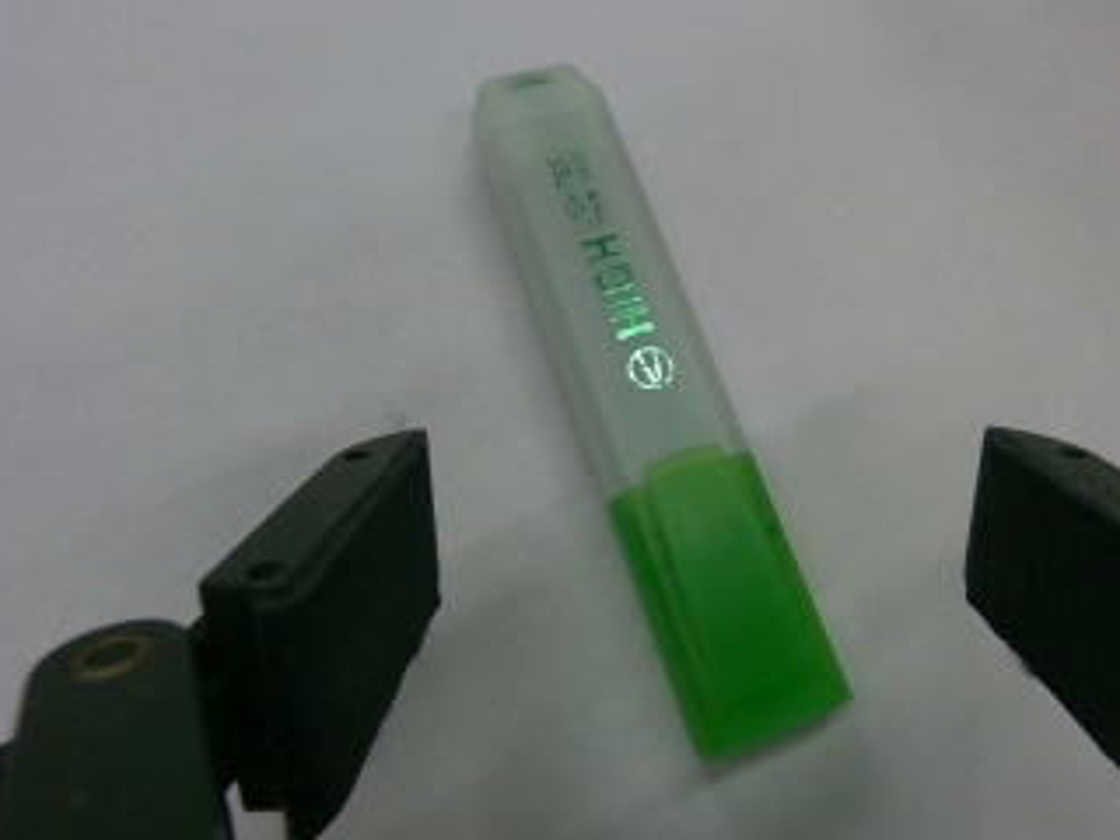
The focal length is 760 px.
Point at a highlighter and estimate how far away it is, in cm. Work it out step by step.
Pixel: (656, 404)
Endpoints: (530, 73), (779, 738)
Apparent span = sqrt((779 - 530)**2 + (738 - 73)**2) = 710 px
Real span ~ 11.9 cm
Depth = focal length * real span / apparent span = 760 * 11.9 / 710 = 12.7 cm
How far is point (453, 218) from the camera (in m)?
0.141
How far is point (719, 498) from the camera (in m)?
0.114
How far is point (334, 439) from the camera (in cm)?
12.4
